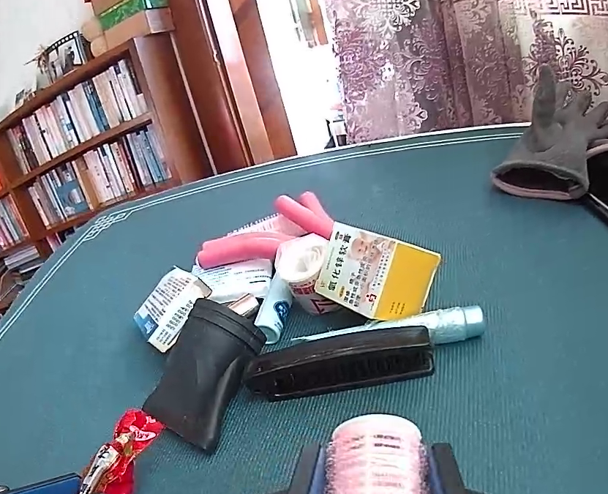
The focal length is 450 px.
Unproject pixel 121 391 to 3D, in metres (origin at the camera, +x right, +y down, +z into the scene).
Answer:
(-0.135, 0.097, 0.296)

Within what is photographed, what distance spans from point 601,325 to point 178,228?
17.73 inches

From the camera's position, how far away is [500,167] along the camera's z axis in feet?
1.207

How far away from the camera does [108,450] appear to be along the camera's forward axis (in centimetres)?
18.8

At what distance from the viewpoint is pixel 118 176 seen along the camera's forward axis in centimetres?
156.7

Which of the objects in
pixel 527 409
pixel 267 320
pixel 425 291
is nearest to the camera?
pixel 527 409

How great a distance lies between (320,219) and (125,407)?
0.197m

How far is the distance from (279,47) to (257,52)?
28.1cm

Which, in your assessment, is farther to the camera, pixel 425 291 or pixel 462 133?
pixel 462 133

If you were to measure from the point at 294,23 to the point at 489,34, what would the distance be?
2.914m

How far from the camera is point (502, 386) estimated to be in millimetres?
201

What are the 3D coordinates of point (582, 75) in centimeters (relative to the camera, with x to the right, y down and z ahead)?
(37.0, -26.7, 51.6)

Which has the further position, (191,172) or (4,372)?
(191,172)

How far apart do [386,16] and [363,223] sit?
1.074 feet

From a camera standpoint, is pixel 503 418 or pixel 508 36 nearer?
pixel 503 418

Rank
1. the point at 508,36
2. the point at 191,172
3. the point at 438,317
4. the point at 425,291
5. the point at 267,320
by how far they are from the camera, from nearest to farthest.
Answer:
1. the point at 438,317
2. the point at 425,291
3. the point at 267,320
4. the point at 508,36
5. the point at 191,172

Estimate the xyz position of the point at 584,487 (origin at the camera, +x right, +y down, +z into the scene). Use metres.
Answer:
(0.115, 0.095, 0.138)

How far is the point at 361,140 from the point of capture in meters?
0.626

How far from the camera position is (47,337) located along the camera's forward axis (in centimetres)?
41.5

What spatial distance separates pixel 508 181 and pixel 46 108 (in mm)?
1704

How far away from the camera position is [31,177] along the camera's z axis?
160.7 cm

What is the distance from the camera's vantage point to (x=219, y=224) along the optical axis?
49.5 cm

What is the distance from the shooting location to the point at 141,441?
0.202 meters
